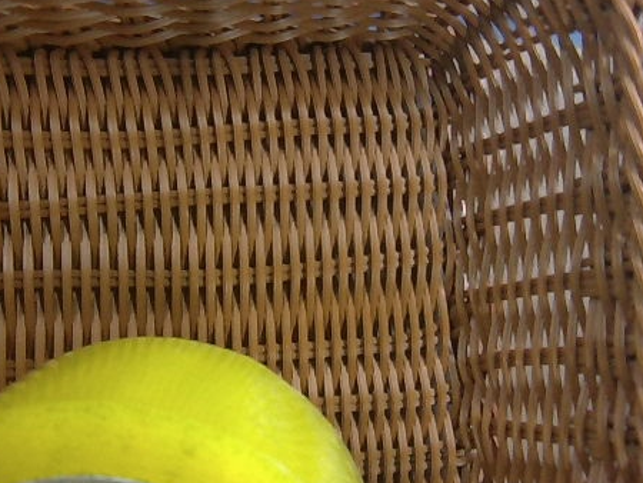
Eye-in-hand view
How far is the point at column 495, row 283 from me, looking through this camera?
8.2 in
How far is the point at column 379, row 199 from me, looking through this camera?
8.5 in
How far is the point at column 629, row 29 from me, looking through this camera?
6.8 in
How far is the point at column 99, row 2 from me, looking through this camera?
7.2 in
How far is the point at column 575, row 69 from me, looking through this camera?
7.4 in
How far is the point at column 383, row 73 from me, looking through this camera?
8.5 in
